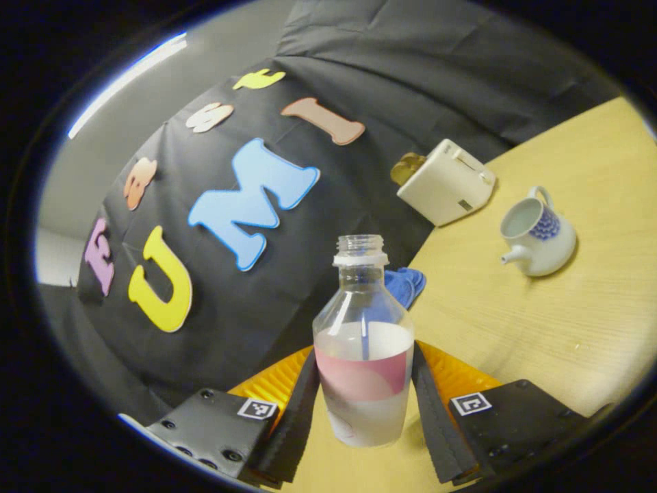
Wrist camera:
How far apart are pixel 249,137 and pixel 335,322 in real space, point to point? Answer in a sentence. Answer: The Euclidean distance from pixel 249,137 to pixel 335,322 measures 76.6 centimetres.
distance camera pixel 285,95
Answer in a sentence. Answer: Pixel 285,95 lies at roughly 67.1 centimetres from the camera.
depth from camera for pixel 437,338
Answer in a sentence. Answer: Pixel 437,338 lies at roughly 26.9 centimetres from the camera.
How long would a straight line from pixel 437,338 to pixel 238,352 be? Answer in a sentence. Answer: The actual distance between pixel 437,338 and pixel 238,352 is close to 57.0 centimetres.
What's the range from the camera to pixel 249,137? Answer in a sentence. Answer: As far as I can tell, pixel 249,137 is 64.3 centimetres from the camera.
